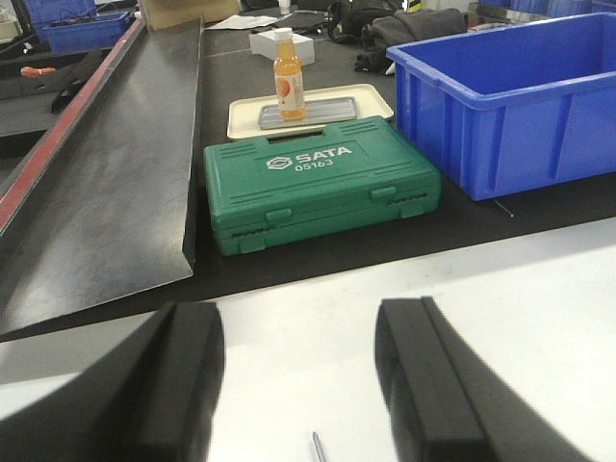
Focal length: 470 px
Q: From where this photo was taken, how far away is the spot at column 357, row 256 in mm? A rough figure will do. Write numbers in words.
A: seven hundred one millimetres
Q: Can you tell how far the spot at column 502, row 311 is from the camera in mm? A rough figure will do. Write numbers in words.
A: five hundred ninety-four millimetres
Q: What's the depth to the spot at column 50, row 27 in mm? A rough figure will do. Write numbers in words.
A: two thousand six hundred twenty-six millimetres
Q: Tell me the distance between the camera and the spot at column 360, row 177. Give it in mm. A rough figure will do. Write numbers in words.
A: six hundred ninety-nine millimetres
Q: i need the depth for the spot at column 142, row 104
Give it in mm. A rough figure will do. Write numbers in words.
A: one thousand two hundred ninety-seven millimetres
